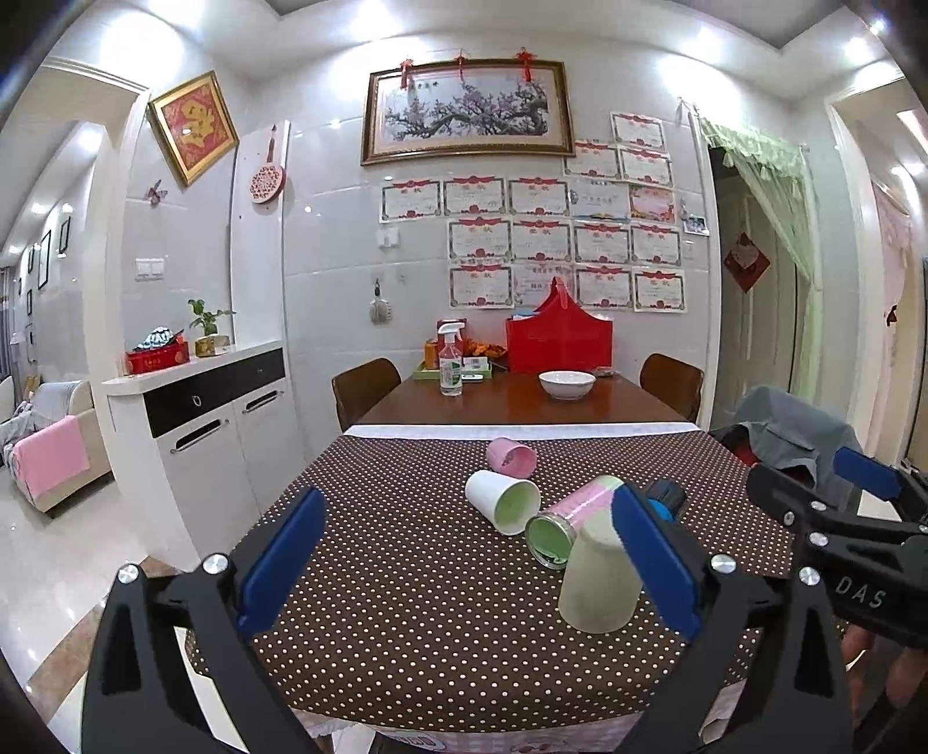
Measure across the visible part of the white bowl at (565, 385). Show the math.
True span ≈ 14.7 cm
Edges: (542, 385), (592, 385)
Apparent span = 592 − 542 = 50 px
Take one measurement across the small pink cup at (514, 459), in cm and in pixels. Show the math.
True span ≈ 8.5 cm
Edges: (486, 450), (535, 466)
Apparent span = √((535 − 486)² + (466 − 450)²) = 52 px
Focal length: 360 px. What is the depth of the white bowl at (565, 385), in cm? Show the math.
Distance from the camera = focal length × true span ÷ apparent span = 360 × 14.7 ÷ 50 = 105.8 cm
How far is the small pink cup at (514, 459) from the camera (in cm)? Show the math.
Distance from the camera = focal length × true span ÷ apparent span = 360 × 8.5 ÷ 52 = 58.8 cm
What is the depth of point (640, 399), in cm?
97.4
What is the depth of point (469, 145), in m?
1.339
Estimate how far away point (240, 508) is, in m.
1.213
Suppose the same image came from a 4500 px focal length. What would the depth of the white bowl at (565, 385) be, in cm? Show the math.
Distance from the camera = focal length × true span ÷ apparent span = 4500 × 14.7 ÷ 50 = 1323.0 cm
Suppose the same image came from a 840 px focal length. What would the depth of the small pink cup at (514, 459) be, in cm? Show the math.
Distance from the camera = focal length × true span ÷ apparent span = 840 × 8.5 ÷ 52 = 137.3 cm
